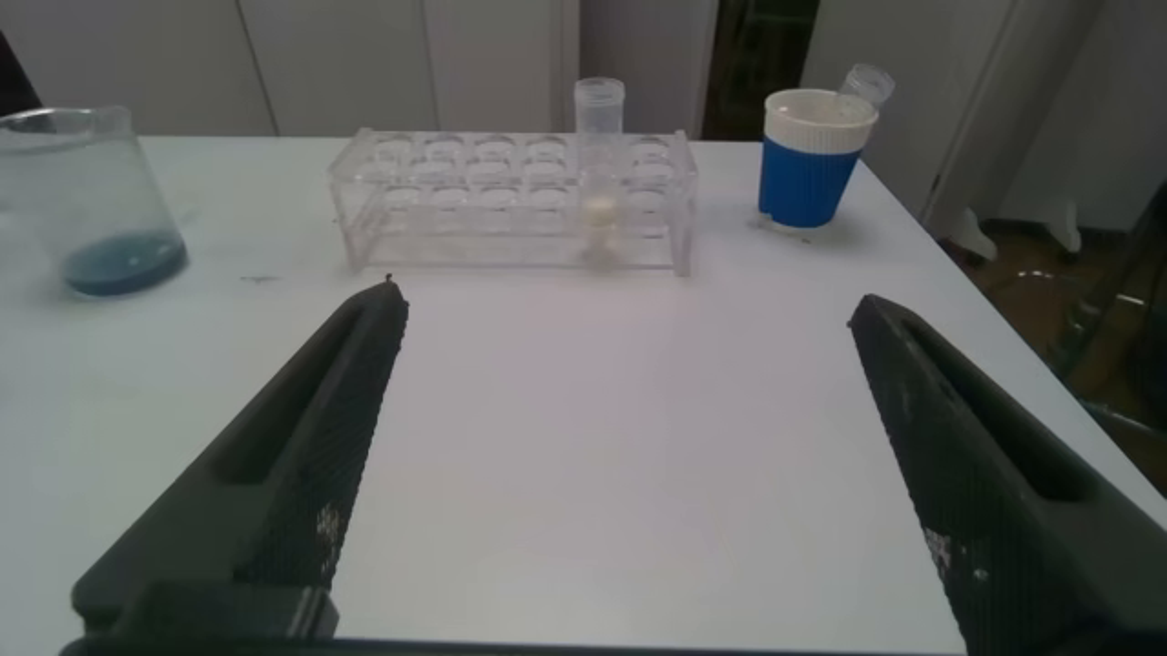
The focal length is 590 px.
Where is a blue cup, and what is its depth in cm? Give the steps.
Location: (821, 163)
Opposite edges: (813, 227), (823, 90)
Apparent span = √((823 - 813)² + (227 - 90)²) = 137 px
True span ≈ 10.3 cm
Depth = focal length × true span / apparent span = 590 × 10.3 / 137 = 44.4 cm
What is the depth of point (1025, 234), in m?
1.803
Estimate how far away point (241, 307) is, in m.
0.385
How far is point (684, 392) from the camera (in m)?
0.327
